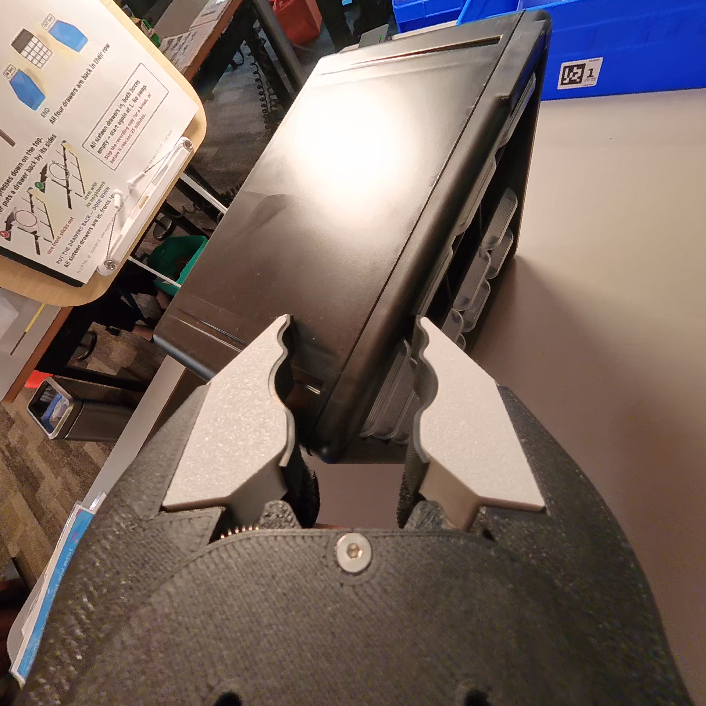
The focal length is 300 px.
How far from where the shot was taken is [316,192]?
0.585 ft

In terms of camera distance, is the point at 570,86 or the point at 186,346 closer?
the point at 186,346

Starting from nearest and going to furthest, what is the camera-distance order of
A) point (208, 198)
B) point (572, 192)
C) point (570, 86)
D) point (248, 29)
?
point (572, 192)
point (570, 86)
point (208, 198)
point (248, 29)

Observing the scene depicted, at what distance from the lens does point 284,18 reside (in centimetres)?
245.0

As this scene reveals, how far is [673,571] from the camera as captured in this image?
217 millimetres

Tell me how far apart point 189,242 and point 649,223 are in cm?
205.8

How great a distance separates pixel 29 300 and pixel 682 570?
6.831ft

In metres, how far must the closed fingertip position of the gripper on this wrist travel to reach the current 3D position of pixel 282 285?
0.046

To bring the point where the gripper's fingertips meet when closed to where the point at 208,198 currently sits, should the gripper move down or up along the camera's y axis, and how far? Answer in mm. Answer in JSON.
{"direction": "up", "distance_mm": 228}

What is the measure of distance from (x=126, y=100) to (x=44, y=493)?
2650 mm

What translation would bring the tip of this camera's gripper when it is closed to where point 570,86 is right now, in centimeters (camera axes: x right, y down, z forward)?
(26.9, -31.3, 21.4)

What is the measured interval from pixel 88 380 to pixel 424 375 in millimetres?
2112

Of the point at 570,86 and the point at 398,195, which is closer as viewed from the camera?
the point at 398,195

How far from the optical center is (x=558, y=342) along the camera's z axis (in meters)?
0.295

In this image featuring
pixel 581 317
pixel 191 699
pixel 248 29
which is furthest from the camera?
pixel 248 29

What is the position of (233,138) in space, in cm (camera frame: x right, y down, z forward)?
(-101.5, -182.3, 251.2)

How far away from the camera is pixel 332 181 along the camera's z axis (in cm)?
17.6

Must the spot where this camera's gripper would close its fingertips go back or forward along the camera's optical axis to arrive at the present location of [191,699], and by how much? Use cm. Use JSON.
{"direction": "back", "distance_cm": 11.5}

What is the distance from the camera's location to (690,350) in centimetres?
25.4

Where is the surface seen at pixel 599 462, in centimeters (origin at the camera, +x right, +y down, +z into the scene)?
(21.1, 9.4, 25.4)

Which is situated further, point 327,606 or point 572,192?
point 572,192

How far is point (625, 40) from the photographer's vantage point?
30.9 cm

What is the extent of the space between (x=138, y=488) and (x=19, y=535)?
299.8 centimetres

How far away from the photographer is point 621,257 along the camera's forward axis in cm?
29.8

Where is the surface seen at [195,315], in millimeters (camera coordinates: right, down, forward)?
(-98, -23, 184)

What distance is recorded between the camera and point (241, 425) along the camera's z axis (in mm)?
79

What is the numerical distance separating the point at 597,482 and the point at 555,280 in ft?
0.650
